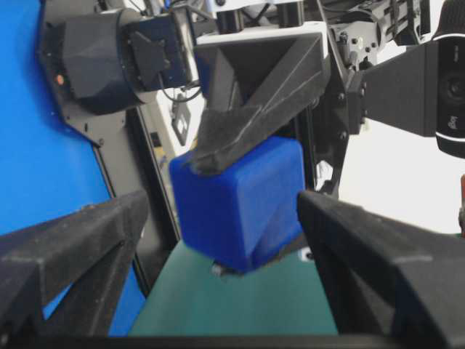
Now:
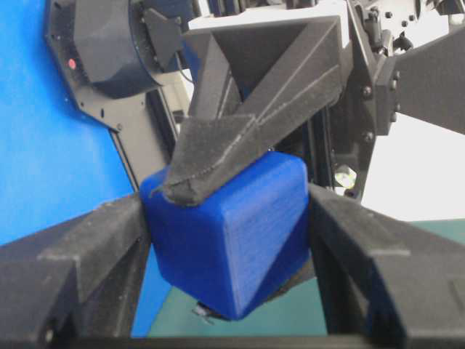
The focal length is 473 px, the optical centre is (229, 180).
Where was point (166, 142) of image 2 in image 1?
[142, 159]
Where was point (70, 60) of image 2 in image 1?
[59, 76]
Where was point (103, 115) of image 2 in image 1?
[87, 130]
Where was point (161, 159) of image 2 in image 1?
[138, 177]
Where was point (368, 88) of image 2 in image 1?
[342, 94]
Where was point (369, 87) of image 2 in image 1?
[343, 94]
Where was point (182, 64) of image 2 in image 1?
[165, 83]
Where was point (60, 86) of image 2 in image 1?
[47, 100]
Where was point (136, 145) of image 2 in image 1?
[115, 161]
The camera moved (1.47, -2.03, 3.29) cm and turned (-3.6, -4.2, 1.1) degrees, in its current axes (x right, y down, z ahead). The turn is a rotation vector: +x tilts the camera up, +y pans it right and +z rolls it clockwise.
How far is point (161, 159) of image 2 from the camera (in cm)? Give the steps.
In image 1: (138, 177)
Lens distortion: small
Corrected for the turn = (138, 177) rotated by (3.6, 4.2, -1.1) degrees = (173, 149)
Disparity in x = 173 − 161 = 12 px
Pixels from centre = 173 − 229 = -56 px
Depth = (focal length × move right − pixels from centre × move ahead) ÷ disparity = (473 × 1.47 − (-56) × 3.29) ÷ 12 = (695.31 − (-184.24)) ÷ 12 = 879.55 ÷ 12 = 73.3 cm
